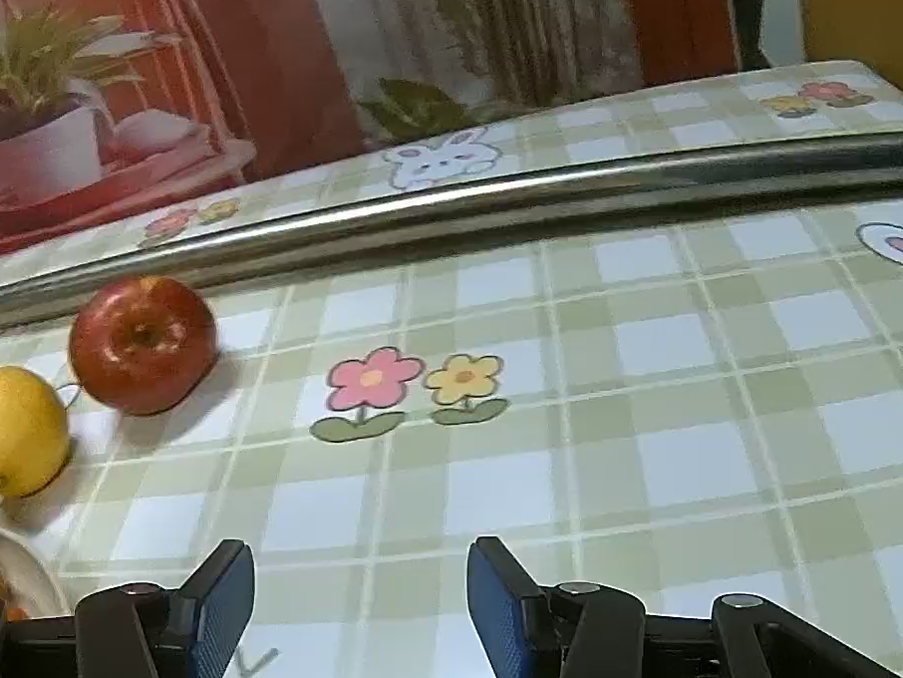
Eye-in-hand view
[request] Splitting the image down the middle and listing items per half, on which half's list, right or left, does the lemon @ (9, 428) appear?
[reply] left
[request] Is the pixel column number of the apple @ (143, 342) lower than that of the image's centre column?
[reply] yes
